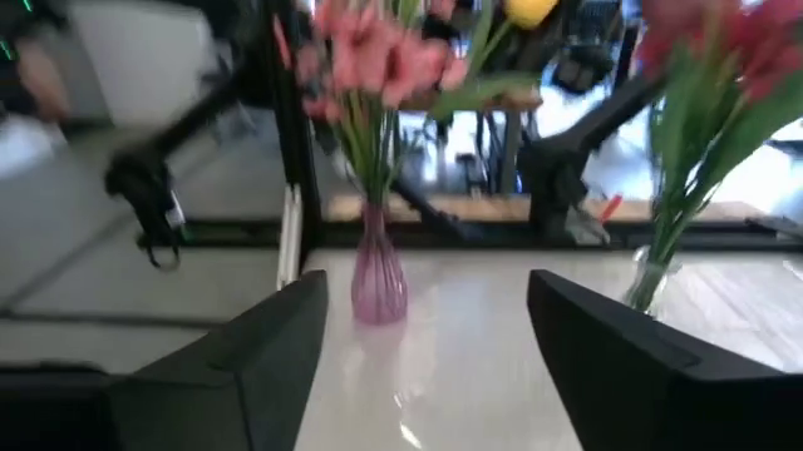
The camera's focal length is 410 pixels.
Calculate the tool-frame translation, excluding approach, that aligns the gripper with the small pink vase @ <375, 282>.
left 3.8 centimeters, down 17.1 centimeters
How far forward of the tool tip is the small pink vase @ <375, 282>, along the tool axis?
31.1 centimeters
